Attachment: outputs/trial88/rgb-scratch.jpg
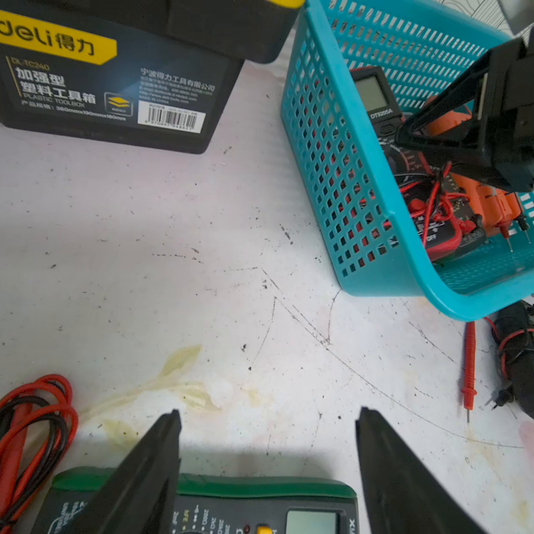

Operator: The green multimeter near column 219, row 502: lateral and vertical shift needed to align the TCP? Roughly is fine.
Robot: Roughly 26 millimeters left and 82 millimeters down.
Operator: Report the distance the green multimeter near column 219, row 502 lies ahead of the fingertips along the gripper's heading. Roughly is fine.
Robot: Approximately 21 millimeters.
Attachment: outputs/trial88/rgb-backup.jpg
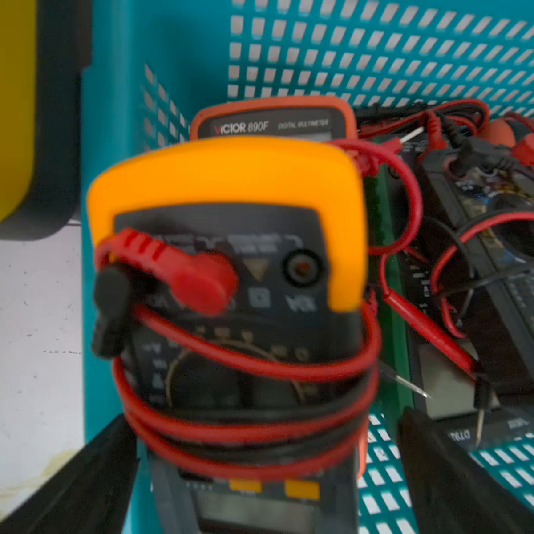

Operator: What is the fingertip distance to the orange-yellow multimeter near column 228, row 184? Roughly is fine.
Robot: The gap is 74 millimeters.
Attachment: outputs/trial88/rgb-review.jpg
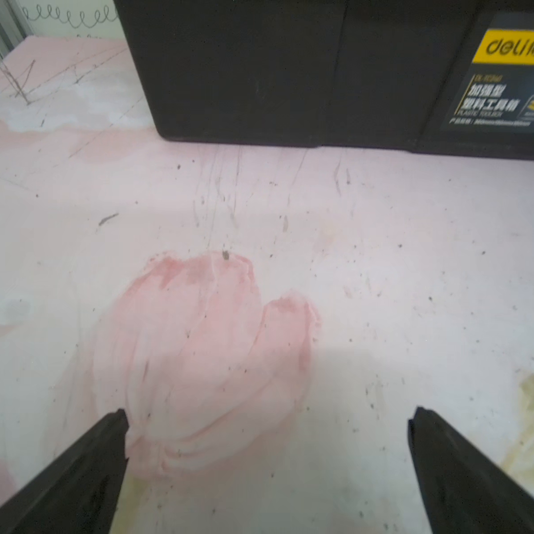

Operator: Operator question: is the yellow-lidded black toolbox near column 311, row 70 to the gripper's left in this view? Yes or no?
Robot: no
